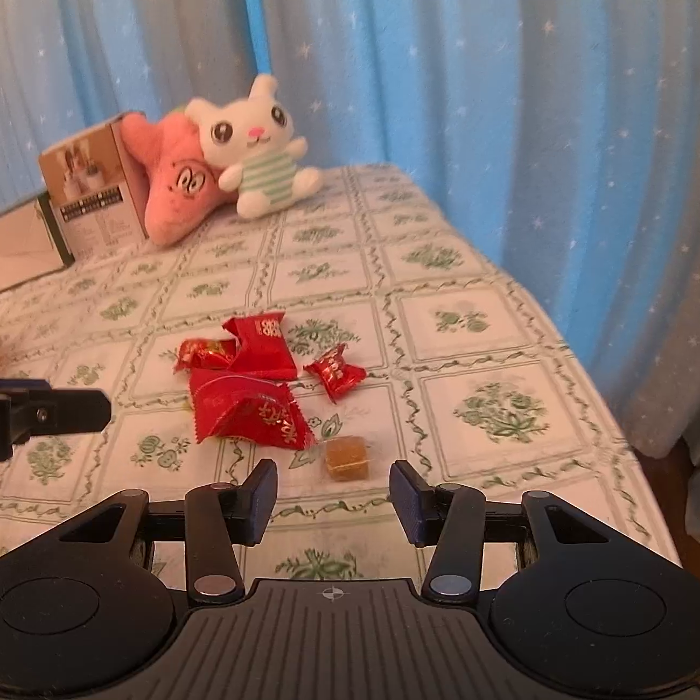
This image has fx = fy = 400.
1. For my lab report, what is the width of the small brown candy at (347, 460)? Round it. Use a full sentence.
The small brown candy at (347, 460) is approximately 2 centimetres in width.
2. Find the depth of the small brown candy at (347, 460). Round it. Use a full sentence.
From where the picture was taken, the small brown candy at (347, 460) is about 20 centimetres away.
